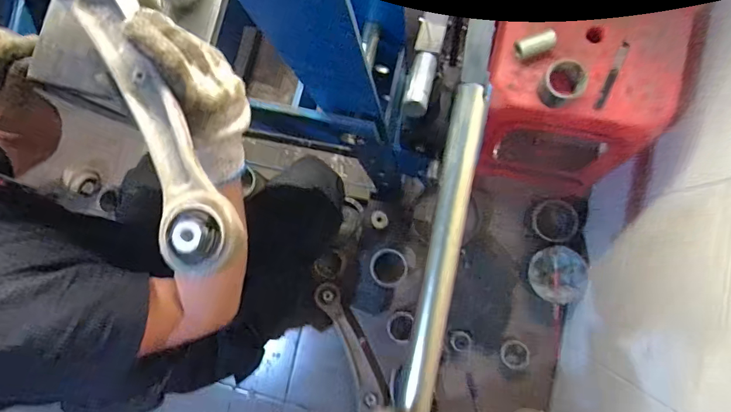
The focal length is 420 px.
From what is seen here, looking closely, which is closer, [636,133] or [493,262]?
[636,133]

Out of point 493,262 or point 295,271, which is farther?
point 493,262

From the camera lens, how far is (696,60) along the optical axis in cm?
72.6

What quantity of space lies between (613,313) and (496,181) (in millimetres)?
392

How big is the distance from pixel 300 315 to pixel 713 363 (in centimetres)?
81.3

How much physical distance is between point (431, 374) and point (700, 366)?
40.6 cm

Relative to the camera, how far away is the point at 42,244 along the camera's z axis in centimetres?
52.1

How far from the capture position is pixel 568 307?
0.94 metres

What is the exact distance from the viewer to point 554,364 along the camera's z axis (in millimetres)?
931

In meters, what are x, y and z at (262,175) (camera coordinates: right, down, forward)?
(-0.277, -0.081, 1.135)

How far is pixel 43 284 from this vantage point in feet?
1.46

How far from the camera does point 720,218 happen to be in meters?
0.58

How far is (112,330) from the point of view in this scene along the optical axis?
0.46m

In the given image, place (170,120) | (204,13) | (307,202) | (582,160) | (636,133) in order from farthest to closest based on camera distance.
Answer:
(582,160) > (307,202) > (636,133) > (204,13) > (170,120)

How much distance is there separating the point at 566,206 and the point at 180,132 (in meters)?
0.86

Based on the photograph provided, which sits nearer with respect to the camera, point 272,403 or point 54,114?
point 54,114

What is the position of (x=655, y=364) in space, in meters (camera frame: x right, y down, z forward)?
(0.441, 0.240, 0.644)

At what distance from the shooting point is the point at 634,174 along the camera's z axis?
825 mm

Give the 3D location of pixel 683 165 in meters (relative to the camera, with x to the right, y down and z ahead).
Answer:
(0.517, -0.066, 0.688)

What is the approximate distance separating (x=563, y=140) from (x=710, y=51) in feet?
0.99

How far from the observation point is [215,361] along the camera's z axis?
74.5 centimetres

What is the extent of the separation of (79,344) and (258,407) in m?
0.71

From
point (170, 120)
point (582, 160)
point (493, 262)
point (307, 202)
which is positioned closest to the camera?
point (170, 120)
